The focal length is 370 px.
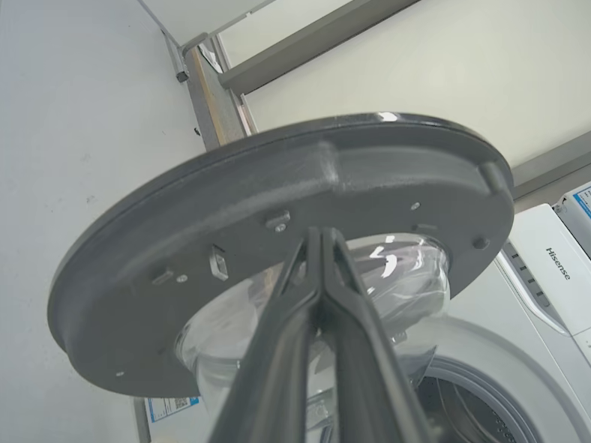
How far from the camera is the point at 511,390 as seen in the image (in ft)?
1.701

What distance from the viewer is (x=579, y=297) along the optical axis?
1.621 feet

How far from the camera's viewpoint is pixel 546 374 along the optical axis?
490 mm

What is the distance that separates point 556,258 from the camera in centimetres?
51.8

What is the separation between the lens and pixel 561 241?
52.4cm

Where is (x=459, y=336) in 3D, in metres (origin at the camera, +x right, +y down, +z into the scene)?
(0.253, 0.179, 0.562)

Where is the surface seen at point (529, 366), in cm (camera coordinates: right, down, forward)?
(33.6, 21.2, 51.2)

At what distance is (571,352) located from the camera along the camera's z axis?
482 millimetres

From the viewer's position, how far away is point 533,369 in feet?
1.663

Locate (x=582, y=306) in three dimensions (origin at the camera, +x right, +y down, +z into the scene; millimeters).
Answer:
(406, 123, 491)

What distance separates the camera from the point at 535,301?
514mm

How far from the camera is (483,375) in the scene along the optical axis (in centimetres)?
53.9
